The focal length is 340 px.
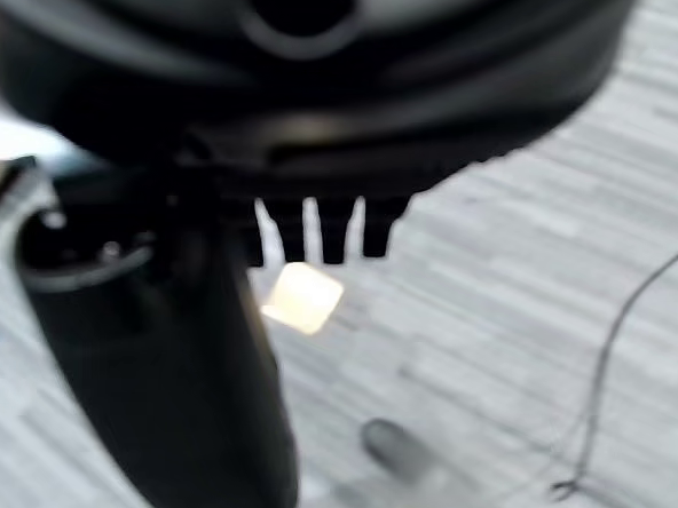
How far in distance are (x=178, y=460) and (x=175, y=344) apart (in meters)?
0.03

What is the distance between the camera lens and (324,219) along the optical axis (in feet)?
0.36

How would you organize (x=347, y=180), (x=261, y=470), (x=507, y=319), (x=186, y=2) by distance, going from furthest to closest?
(x=507, y=319)
(x=261, y=470)
(x=347, y=180)
(x=186, y=2)

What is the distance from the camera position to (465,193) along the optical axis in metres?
0.72

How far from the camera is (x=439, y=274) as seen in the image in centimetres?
66.4

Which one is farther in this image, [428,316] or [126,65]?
[428,316]

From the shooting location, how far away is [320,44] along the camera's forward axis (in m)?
0.04

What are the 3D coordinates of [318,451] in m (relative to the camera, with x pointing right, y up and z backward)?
(-0.033, -0.329, -0.567)

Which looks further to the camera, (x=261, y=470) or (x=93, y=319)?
(x=261, y=470)

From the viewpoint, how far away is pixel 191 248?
6.7 cm

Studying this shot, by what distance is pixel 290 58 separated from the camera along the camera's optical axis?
0.151 feet

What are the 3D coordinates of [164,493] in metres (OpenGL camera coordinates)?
(-0.041, -0.057, -0.079)

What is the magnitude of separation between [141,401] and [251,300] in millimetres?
30

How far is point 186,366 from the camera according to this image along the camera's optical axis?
68 mm

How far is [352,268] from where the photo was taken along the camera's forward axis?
68.1 centimetres

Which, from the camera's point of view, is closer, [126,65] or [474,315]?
[126,65]

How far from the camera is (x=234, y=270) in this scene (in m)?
0.07

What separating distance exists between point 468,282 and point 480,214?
5.73 inches

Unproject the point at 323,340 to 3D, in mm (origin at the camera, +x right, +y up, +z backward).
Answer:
(-29, -160, -634)

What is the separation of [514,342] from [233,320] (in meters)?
0.64

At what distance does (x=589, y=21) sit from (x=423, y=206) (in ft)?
2.25

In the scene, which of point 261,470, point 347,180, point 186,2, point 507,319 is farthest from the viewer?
point 507,319

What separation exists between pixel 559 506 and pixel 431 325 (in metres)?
0.32
